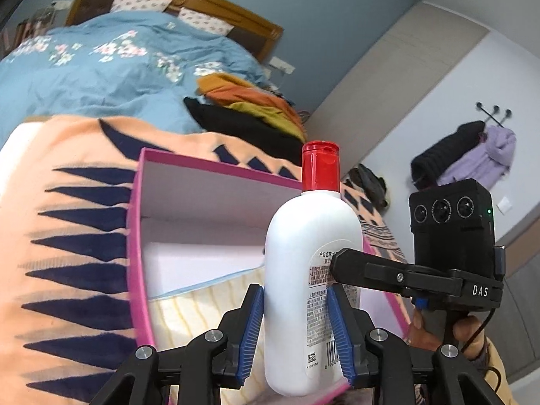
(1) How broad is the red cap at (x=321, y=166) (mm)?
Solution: Somewhere near 22 millimetres.
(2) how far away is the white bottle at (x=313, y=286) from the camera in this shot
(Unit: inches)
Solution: 4.6 inches or so.
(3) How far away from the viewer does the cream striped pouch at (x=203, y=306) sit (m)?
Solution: 0.216 metres from the camera.
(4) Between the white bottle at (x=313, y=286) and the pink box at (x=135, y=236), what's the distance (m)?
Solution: ~0.124 metres
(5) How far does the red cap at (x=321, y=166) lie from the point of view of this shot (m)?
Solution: That's 0.128 metres.
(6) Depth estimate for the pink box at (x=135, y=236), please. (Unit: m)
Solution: 0.138 metres, roughly.
